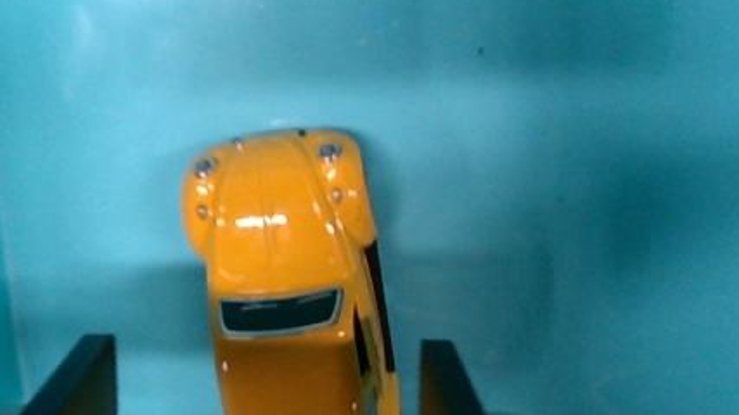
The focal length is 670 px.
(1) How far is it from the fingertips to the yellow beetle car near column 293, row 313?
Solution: The yellow beetle car near column 293, row 313 is 22 millimeters away.
